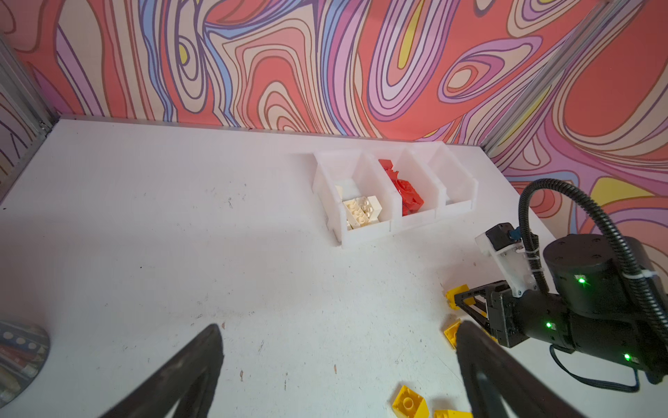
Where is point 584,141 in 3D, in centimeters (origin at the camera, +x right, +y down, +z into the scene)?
(65.7, -15.7, 61.8)

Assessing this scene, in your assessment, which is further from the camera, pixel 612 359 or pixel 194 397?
pixel 612 359

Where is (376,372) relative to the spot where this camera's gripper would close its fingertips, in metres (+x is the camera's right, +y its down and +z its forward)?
(0.059, 0.174, 0.243)

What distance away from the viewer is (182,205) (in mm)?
415

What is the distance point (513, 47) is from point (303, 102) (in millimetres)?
574

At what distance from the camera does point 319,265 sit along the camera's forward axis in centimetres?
41.1

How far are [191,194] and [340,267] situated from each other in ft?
0.988

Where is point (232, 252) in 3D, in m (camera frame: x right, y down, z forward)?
(-0.172, 0.072, 0.387)

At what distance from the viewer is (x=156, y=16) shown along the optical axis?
1.363 ft

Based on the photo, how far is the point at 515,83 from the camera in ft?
2.308

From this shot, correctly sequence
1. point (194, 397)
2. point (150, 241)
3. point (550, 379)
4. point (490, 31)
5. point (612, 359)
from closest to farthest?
1. point (194, 397)
2. point (612, 359)
3. point (150, 241)
4. point (550, 379)
5. point (490, 31)

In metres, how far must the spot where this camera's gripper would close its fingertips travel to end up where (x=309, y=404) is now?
0.277

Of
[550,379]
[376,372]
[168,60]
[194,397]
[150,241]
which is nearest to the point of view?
[194,397]

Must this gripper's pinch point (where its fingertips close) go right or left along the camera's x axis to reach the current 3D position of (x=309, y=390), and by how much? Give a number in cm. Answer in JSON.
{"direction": "left", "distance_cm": 3.4}

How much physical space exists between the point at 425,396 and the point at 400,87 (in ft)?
2.057

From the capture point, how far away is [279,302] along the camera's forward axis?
0.359 meters

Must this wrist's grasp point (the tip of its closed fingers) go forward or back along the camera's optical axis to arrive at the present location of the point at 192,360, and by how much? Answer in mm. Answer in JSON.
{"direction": "back", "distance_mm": 19}

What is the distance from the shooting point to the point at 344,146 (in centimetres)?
62.8

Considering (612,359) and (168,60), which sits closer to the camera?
(612,359)

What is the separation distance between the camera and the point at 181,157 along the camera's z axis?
0.475m

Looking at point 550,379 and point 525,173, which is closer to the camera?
point 550,379

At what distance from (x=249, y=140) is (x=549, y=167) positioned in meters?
0.850

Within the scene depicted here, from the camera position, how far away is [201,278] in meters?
0.353

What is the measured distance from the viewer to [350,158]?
0.504 m

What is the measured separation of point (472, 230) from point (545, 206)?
34.2 centimetres

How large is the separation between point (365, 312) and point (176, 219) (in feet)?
1.148

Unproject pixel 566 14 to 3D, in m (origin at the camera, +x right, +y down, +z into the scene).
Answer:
(0.578, -0.448, 0.584)
